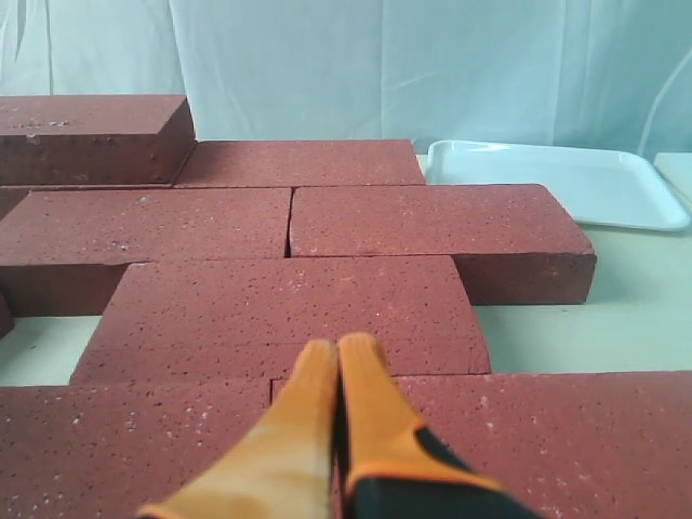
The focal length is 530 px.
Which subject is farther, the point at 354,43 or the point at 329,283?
the point at 354,43

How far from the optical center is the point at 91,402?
278 millimetres

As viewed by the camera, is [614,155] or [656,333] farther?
[614,155]

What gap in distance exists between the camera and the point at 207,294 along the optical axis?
0.358 m

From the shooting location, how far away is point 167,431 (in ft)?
0.860

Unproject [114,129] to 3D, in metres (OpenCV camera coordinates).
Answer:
(-0.203, -0.096, 0.474)

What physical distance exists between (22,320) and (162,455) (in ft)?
0.759

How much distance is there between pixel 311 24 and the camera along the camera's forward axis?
630mm

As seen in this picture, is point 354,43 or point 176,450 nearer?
point 176,450

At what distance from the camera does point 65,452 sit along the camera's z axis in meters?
0.253

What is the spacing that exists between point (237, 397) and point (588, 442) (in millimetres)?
175

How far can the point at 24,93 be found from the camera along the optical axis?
64.9 centimetres

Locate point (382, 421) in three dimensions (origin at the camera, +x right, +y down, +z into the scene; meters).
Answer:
(0.006, 0.028, 0.083)

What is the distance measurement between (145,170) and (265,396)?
284 mm

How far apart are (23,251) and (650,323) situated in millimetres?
475

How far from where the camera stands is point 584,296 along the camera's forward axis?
42.7 centimetres

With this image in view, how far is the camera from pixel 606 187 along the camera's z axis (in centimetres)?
60.8

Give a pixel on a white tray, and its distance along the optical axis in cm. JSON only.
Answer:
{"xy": [561, 178], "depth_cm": 62.9}
